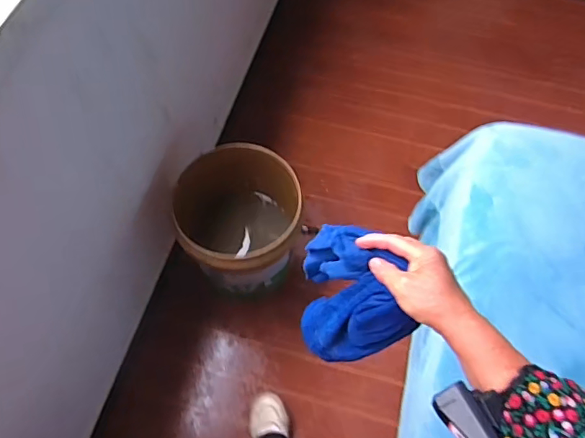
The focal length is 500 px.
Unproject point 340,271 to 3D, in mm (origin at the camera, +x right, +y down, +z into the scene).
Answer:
(57, 62, 588)

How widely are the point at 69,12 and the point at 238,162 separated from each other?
55.9 centimetres

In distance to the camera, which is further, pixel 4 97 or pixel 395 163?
pixel 395 163

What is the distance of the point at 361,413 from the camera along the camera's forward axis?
1.258 meters

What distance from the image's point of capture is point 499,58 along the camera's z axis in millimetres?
1889

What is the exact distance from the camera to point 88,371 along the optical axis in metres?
1.080

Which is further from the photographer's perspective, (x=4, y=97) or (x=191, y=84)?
(x=191, y=84)

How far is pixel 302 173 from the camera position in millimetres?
1605

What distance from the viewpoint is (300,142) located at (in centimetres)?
165.1

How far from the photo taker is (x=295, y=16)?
1.965 metres

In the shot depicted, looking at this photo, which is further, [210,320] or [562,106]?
[562,106]

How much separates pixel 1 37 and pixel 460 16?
1.854 meters

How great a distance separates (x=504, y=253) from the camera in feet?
3.076

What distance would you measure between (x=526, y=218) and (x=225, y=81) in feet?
3.393

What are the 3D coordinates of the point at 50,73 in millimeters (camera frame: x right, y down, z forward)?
(-359, -217, 738)

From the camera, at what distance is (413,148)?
1642mm

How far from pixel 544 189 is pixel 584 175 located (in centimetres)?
11.3

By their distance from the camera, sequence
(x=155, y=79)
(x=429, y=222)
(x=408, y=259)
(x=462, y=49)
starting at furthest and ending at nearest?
(x=462, y=49)
(x=429, y=222)
(x=155, y=79)
(x=408, y=259)

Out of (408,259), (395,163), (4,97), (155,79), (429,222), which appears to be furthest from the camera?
(395,163)

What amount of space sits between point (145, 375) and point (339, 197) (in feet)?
2.544

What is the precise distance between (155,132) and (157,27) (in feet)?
0.736

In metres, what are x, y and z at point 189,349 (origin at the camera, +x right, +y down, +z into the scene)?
(-0.288, 0.365, 1.384)

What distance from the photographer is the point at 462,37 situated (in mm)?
1967
